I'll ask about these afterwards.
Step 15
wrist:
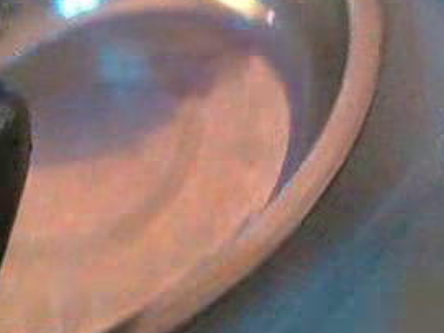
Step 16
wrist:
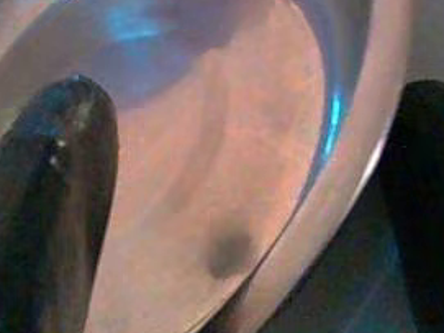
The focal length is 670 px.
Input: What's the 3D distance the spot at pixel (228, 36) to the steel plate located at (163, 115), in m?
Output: approximately 0.022 m
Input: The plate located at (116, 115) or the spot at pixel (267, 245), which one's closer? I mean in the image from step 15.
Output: the spot at pixel (267, 245)
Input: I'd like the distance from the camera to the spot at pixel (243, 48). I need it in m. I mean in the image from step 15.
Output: approximately 0.159 m
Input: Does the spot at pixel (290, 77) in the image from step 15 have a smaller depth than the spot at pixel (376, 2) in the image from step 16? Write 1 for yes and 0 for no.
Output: 0
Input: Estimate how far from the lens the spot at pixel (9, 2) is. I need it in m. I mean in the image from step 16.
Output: approximately 0.181 m
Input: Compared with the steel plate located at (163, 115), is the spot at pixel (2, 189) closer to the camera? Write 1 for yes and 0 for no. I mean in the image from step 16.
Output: 1
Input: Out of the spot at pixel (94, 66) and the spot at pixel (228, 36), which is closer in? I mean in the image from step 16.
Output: the spot at pixel (228, 36)
